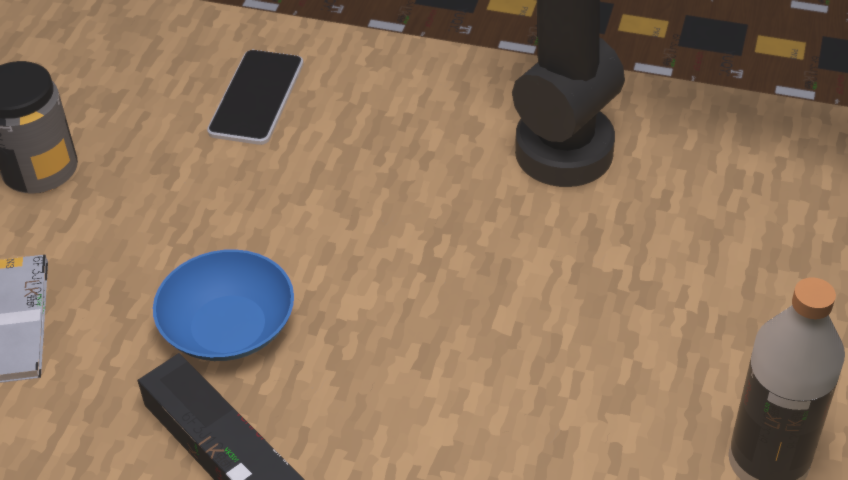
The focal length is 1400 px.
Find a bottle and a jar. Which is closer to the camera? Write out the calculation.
Bottle: pixel (788, 388), depth ≈ 107.5 cm
Jar: pixel (33, 130), depth ≈ 137.8 cm
Depths: 107.5 < 137.8
Closer: bottle
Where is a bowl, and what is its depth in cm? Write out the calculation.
Position in the image: (223, 304)
Edges: (153, 305), (292, 305)
Size in the image = 292 − 153 = 139 px
Physical size ≈ 12.8 cm
Depth = focal length × physical size ÷ size in the image = 1400 × 12.8 ÷ 139 = 128.9 cm
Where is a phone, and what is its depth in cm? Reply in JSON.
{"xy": [256, 97], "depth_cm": 152.5}
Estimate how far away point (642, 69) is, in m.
2.68
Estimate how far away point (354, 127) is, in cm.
150.1
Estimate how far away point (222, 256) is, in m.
1.33
